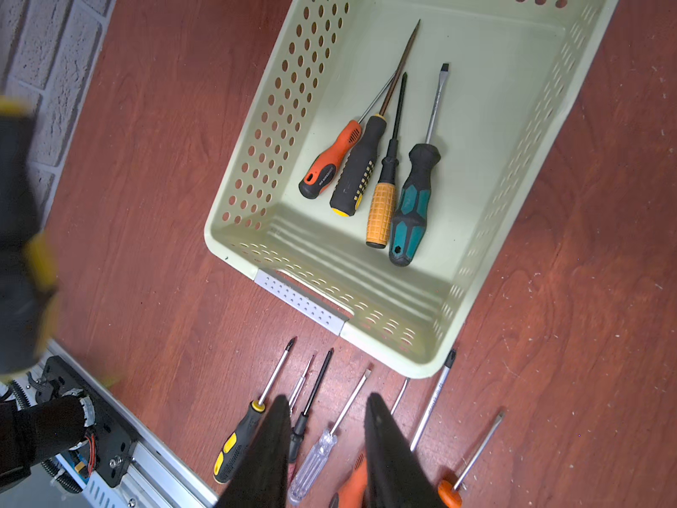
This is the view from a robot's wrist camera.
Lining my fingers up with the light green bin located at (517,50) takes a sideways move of 16 centimeters to the right.
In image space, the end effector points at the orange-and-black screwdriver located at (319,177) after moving up.
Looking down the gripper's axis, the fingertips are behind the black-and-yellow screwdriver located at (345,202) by 19 centimeters.
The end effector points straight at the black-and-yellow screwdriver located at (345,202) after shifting 1 centimeter to the right and 1 centimeter up.
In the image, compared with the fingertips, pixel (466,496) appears lower.
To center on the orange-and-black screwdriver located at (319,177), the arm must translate left.
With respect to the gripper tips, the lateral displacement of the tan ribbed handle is 4 centimeters to the right.
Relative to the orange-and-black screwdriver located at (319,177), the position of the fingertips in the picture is lower.
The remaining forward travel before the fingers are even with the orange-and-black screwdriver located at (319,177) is 22 centimeters.
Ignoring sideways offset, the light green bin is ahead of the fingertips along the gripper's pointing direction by 23 centimeters.
